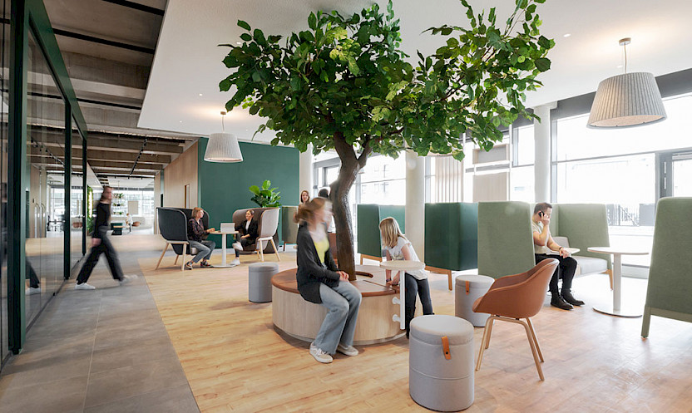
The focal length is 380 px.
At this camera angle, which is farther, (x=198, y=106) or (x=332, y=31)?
(x=198, y=106)

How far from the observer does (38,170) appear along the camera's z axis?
3627 mm

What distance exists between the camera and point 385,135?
3.10 metres

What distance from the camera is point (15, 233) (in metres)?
2.74

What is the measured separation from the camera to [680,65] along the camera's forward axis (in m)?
4.89

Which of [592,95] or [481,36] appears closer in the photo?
[481,36]

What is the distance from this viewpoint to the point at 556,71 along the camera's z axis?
5102 mm

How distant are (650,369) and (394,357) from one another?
1.73 m

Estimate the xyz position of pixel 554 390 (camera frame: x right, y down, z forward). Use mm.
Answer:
(1243, 1102, 2277)

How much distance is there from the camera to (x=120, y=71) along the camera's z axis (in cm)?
665

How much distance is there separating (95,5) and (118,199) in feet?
89.9

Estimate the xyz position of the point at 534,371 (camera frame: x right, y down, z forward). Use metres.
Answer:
(1.26, 1.10, 2.55)

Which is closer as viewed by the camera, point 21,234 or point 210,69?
point 21,234

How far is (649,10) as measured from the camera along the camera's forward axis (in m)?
3.59

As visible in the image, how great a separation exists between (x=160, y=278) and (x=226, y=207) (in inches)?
192

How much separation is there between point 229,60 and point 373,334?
7.60 ft

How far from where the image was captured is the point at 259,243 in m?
7.57

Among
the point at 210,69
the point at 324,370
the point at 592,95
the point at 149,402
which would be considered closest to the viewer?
the point at 149,402

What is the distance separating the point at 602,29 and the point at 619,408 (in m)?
3.67

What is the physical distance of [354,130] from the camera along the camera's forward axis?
2.86m

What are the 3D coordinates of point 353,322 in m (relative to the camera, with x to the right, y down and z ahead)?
(0.06, 0.86, 2.84)

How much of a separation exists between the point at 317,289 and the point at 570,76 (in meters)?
4.86

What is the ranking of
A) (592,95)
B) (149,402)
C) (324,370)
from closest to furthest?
(149,402) < (324,370) < (592,95)
